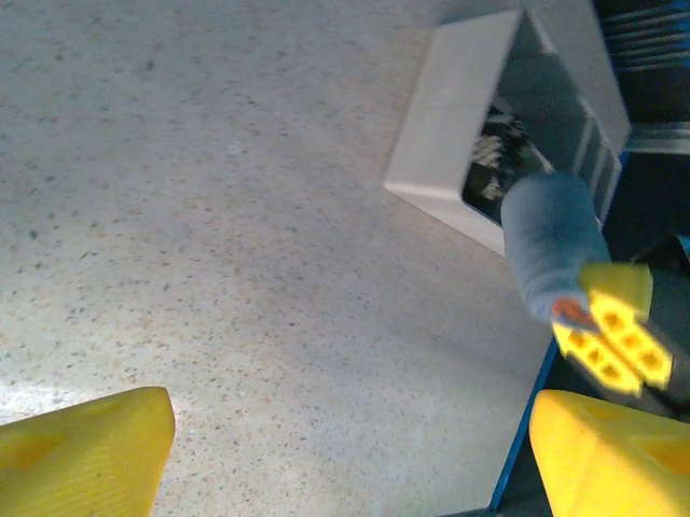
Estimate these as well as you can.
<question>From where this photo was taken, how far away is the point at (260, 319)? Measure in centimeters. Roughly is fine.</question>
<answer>31 cm, roughly.</answer>
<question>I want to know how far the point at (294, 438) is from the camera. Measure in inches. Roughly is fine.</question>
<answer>Around 14 in.</answer>
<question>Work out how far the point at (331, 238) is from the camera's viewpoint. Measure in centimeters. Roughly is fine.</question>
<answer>34 cm or so.</answer>
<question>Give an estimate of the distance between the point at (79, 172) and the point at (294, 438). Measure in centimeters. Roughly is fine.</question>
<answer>Around 26 cm.</answer>
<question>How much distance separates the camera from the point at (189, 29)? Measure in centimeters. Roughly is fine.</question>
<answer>It's about 23 cm away.</answer>
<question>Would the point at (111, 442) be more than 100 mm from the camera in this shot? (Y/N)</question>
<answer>N.</answer>
